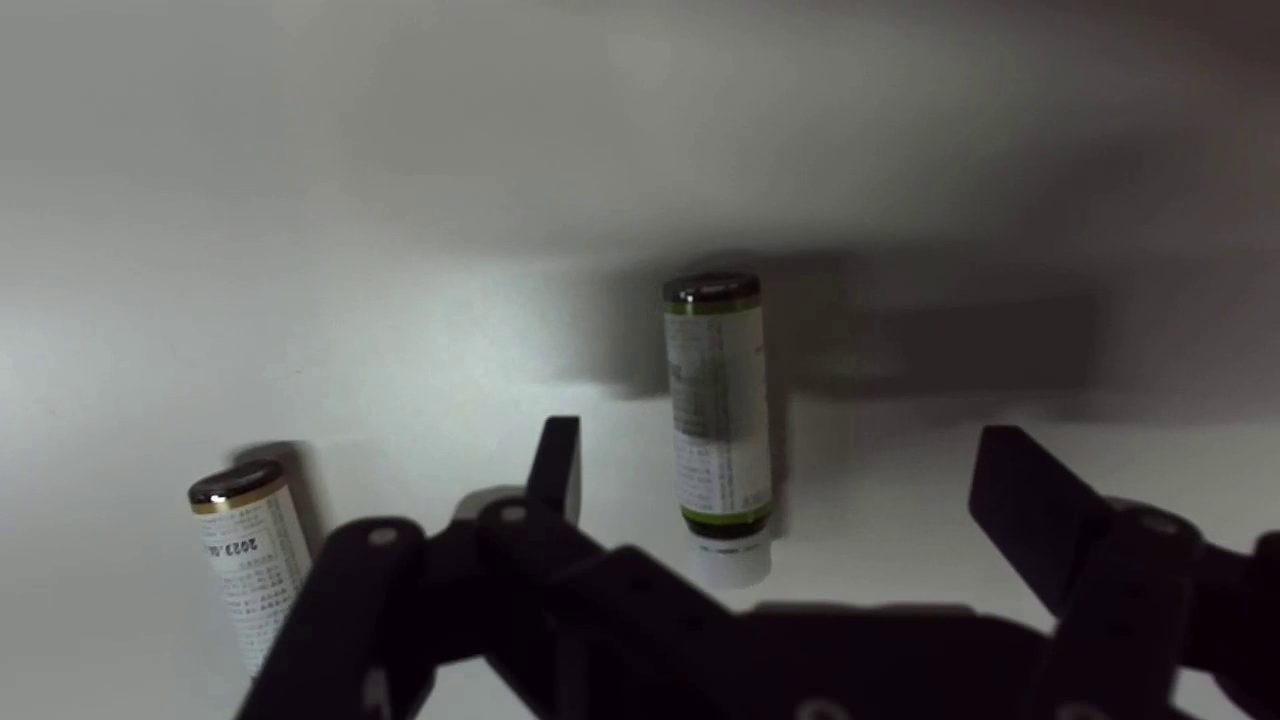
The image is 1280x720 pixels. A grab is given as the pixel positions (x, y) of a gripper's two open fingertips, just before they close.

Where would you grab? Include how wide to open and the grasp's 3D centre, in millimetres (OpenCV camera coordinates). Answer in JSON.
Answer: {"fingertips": [[635, 433], [807, 423]], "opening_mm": 45, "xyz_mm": [20, 17, 193]}

